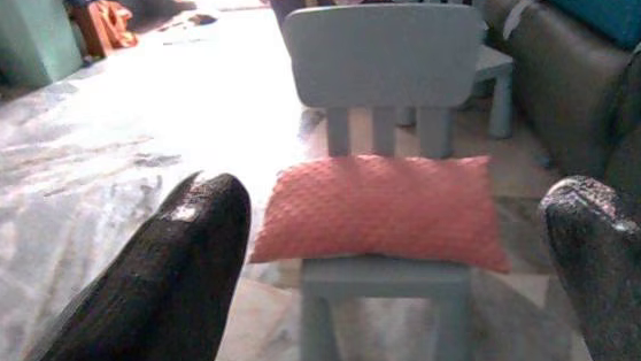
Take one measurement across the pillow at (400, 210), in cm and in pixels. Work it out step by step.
True size: about 39.3 cm
Edges: (268, 205), (495, 214)
Apparent size = sqrt((495 - 268)^2 + (214 - 205)^2) = 227 px
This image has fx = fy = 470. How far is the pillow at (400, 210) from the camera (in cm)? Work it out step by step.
Distance = focal length * true size / apparent size = 470 * 39.3 / 227 = 81.4 cm
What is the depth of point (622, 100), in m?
1.008
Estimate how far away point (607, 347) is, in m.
0.080
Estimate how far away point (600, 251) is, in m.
0.082
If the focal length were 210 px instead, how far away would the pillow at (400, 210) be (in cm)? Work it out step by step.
Distance = focal length * true size / apparent size = 210 * 39.3 / 227 = 36.4 cm
